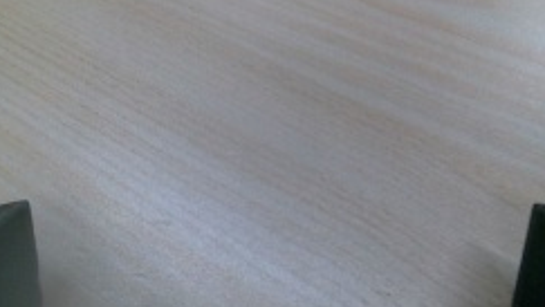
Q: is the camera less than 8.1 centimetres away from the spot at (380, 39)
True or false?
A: False
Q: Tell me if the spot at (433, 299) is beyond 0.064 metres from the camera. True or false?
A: True
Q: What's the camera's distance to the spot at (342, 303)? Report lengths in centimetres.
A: 10.3
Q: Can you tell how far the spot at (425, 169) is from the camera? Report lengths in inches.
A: 4.9
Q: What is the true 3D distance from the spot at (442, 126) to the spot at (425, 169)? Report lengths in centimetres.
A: 1.5
